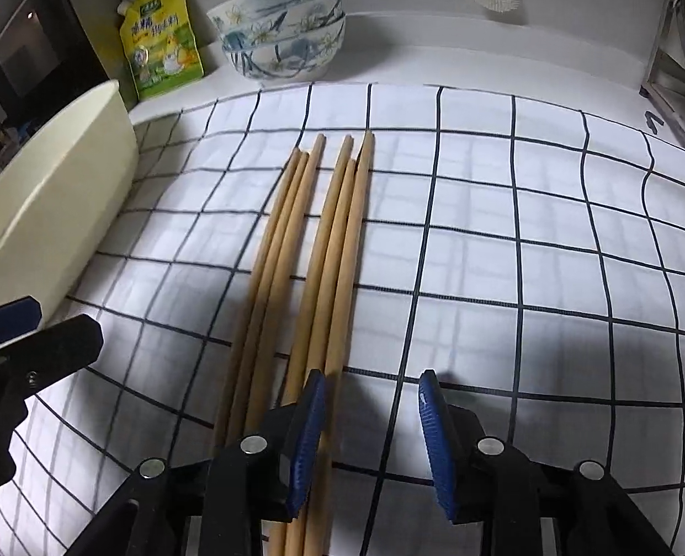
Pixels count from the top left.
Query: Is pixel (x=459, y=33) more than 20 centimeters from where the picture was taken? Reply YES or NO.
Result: YES.
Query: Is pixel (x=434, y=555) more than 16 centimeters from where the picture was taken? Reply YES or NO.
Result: NO.
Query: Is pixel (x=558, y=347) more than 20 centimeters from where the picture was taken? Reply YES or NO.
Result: NO.
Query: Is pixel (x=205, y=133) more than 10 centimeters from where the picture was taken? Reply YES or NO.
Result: YES.
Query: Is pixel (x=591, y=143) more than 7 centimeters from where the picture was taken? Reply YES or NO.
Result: YES.
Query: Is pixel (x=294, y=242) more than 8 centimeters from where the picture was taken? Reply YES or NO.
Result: YES.
